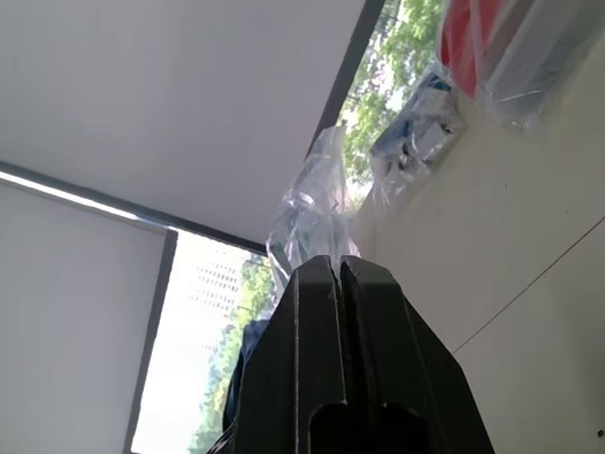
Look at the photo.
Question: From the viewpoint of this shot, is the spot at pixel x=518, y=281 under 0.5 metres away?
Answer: Yes

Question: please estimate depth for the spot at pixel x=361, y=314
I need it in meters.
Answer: Approx. 0.069 metres

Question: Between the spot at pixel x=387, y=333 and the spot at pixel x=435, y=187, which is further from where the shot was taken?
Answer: The spot at pixel x=435, y=187

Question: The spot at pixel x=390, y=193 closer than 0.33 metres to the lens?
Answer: No

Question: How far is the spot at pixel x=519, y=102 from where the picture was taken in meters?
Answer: Approx. 0.302 metres

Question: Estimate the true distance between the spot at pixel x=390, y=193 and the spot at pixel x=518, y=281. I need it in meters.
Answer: Approx. 0.222 metres

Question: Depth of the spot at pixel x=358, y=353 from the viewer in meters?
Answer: Approx. 0.065 metres

